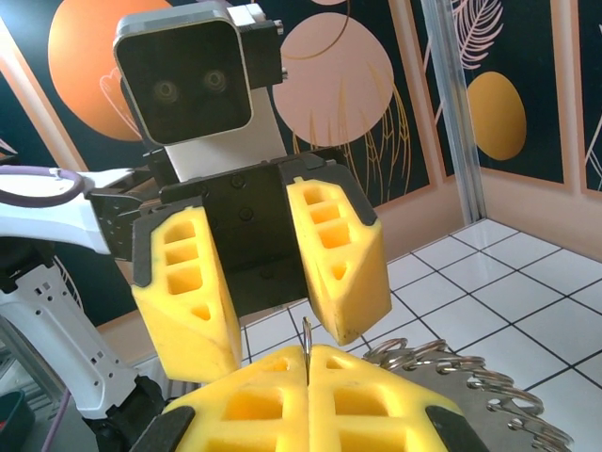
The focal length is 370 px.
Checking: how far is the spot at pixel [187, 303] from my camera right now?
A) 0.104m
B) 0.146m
A
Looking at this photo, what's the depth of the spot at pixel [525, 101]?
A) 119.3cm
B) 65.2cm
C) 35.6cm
B
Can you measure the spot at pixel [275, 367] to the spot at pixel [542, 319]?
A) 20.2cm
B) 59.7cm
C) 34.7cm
B
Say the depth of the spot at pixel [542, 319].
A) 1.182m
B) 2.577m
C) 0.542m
C
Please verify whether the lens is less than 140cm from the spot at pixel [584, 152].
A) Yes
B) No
A
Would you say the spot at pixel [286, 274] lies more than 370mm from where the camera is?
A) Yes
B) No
B
